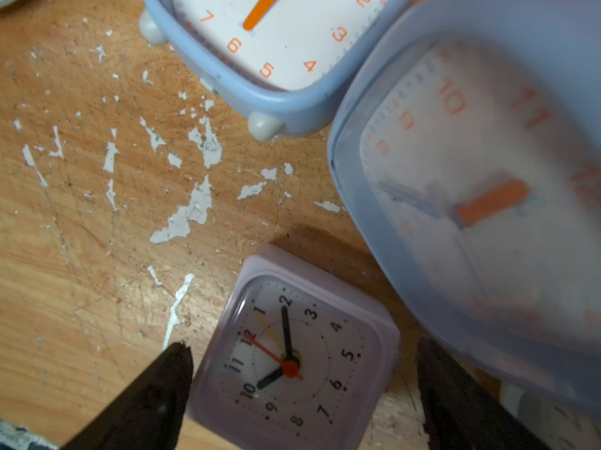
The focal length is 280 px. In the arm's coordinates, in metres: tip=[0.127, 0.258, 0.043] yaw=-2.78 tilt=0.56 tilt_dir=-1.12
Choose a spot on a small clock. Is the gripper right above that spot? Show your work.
Small clock: at (300, 358)
Going straight down, the gripper lands at: (304, 348)
Error right in the image ≈ -0.001 m
Error up in the image ≈ -0.004 m
Image right, in the arm's axes = (cos(yaw), sin(yaw)) = (cos(-2.78), sin(-2.78)) = (-0.935, -0.354)
Image up, in the arm's axes = (-sin(yaw), cos(yaw)) = (0.354, -0.935)
Move = error right * image right + error up * image up = -0.001 * (-0.935, -0.354) + (-0.004) * (0.354, -0.935) = (0.000, 0.004) m
Target = tip + move = (0.127, 0.258) + (0.000, 0.004) = (0.127, 0.262) m
Length of the move = sqrt(0.000^2 + 0.004^2) = 0.004 m
Lined up (within 0.02 m)? 0.004 < 0.02, so yes
